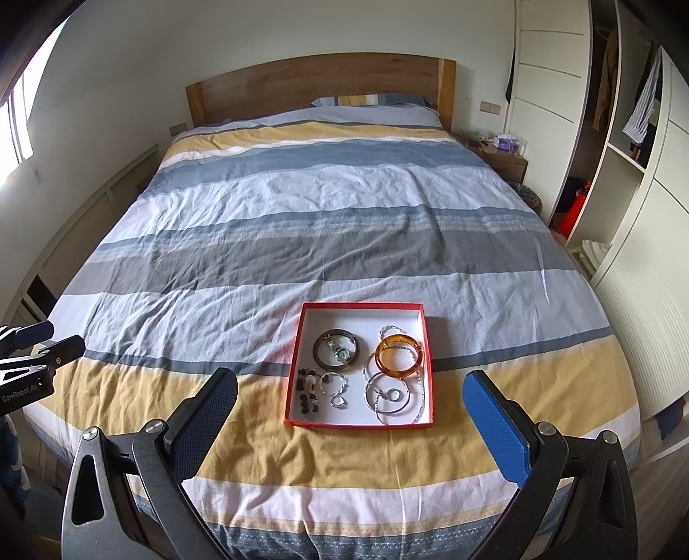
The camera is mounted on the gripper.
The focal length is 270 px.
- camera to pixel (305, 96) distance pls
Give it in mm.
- around 1393 millimeters
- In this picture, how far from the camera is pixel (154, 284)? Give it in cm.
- around 54.1 centimeters
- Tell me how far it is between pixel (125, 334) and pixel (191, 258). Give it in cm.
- around 26.3 centimeters
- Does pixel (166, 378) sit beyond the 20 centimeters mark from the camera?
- yep
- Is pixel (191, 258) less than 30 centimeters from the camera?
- nope
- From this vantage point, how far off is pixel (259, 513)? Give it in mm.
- around 254 millimeters
